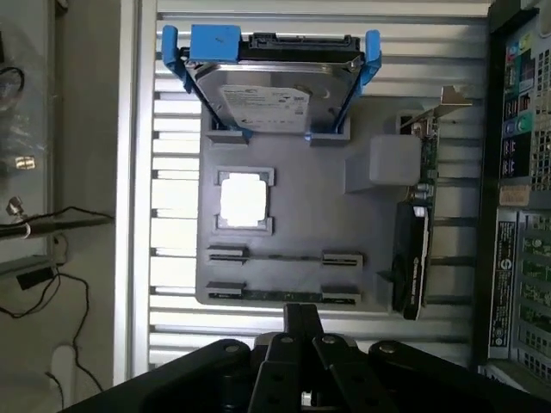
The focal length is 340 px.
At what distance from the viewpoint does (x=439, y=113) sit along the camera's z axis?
240 mm

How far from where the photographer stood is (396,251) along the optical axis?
296mm

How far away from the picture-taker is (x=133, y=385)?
3.19 inches

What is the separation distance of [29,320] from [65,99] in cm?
81.8

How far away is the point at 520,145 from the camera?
0.946 feet

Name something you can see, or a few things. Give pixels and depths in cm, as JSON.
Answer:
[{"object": "blue carrier", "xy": [271, 95], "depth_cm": 22.8}, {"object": "silver processor", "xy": [243, 200], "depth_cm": 32.2}, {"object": "metal bracket", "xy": [451, 99], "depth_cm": 21.0}, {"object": "grey parts holder", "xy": [293, 215], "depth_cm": 33.3}]

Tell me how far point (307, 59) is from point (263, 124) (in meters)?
0.115

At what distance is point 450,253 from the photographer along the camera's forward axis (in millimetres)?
332

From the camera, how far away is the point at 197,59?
7.15 inches

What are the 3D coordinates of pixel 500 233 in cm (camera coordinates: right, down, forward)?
(21.1, 2.2, 31.4)

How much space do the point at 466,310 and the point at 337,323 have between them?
0.128 m

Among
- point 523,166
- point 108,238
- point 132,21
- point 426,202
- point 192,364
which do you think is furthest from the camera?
point 108,238

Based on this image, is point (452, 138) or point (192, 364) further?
point (452, 138)

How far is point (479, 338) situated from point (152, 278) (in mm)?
326

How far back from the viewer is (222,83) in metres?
0.209

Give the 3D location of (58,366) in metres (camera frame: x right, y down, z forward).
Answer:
(-0.787, 0.571, 1.220)

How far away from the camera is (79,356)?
1.228 m

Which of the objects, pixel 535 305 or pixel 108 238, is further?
pixel 108 238
